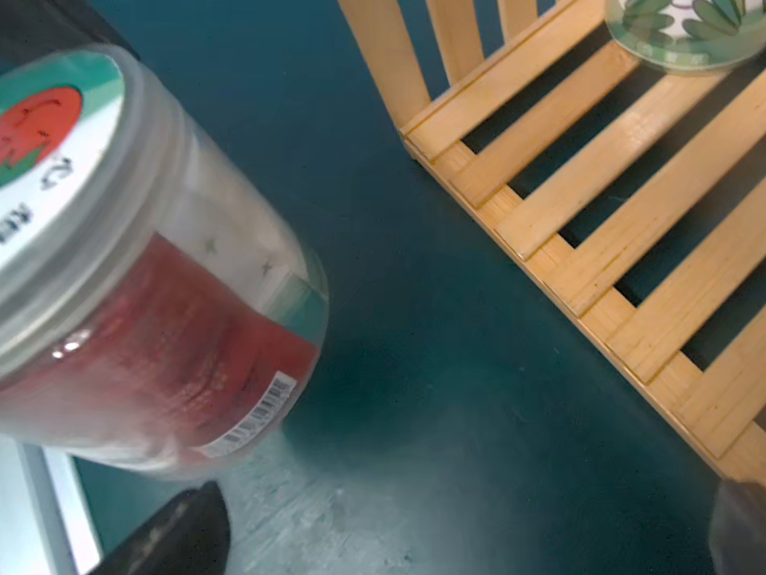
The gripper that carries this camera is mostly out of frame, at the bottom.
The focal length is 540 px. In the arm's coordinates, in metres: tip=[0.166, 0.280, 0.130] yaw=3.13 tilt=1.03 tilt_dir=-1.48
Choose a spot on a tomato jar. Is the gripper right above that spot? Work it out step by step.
Tomato jar: at (60, 277)
Spot straight below the gripper: (520, 551)
Offset right in the image ≈ -0.079 m
Offset up in the image ≈ 0.039 m
Image right, in the arm's axes = (cos(yaw), sin(yaw)) = (cos(3.13), sin(3.13)) = (-1.000, 0.012)
Image up, in the arm's axes = (-sin(yaw), cos(yaw)) = (-0.012, -1.000)
Move = offset right × image right + offset up × image up = -0.079 × (-1.000, 0.012) + 0.039 × (-0.012, -1.000) = (0.079, -0.040) m
New position = tip + move = (0.166, 0.280) + (0.079, -0.040) = (0.245, 0.240) m
Length of the move = √(0.079² + (-0.040)²) = 0.089 m
Lined up (within 0.02 m)? 0.089 ≥ 0.02, so no
